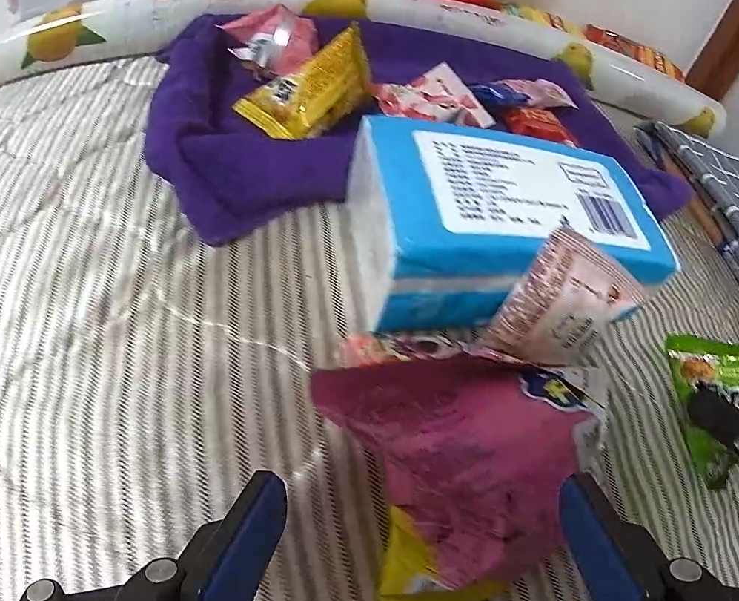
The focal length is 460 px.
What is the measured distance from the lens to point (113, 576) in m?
0.122

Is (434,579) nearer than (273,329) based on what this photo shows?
Yes

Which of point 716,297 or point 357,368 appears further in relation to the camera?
point 716,297

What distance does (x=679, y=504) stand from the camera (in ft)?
0.579

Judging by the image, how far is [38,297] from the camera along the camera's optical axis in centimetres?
18.2

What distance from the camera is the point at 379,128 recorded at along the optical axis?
199 millimetres

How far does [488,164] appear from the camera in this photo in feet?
0.644

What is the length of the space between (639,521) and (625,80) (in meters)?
0.475

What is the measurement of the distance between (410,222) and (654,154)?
1.274ft

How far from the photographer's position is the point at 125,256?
0.672 ft

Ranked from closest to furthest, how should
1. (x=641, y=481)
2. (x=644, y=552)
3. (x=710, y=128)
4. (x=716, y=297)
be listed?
(x=644, y=552) → (x=641, y=481) → (x=716, y=297) → (x=710, y=128)

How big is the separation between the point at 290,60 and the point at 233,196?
5.35 inches

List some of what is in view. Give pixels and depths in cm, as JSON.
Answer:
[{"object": "pale pink packet", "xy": [561, 300], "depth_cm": 17.2}, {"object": "yellow bag", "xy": [313, 89], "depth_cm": 24.8}, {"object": "blue tissue box", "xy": [505, 216], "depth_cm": 17.8}, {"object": "pink snack bag", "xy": [467, 452], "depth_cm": 12.2}, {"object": "purple towel", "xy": [239, 162], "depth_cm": 20.8}, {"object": "yellow packet", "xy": [424, 576], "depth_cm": 13.2}]

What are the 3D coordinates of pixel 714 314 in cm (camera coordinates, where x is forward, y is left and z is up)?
(27.3, -25.9, -0.3)

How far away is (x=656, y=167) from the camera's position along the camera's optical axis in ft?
1.311

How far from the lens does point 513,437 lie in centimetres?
12.3

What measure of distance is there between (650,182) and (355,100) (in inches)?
8.63

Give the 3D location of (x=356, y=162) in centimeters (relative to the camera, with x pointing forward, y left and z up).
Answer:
(22.0, 0.8, 6.9)
